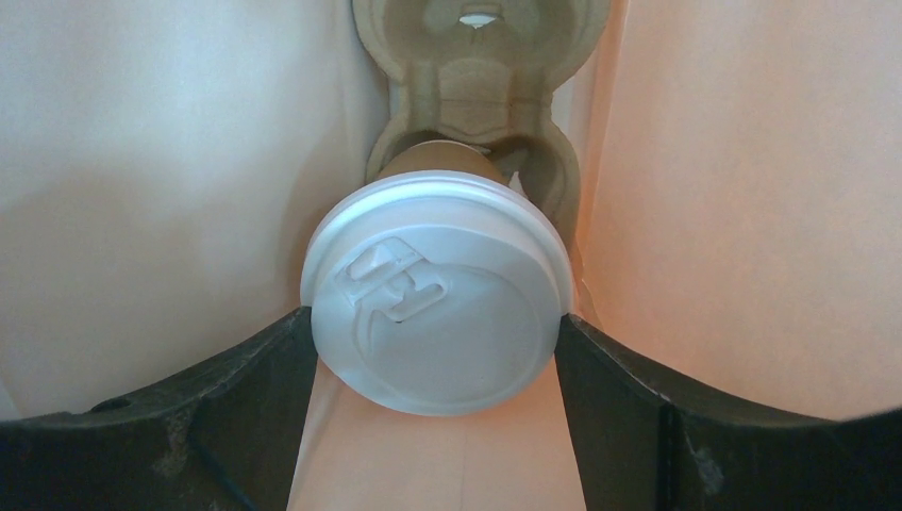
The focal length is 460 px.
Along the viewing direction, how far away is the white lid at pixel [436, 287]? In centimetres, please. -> Approximately 13.6 centimetres
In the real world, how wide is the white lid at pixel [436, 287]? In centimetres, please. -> Approximately 8.2 centimetres
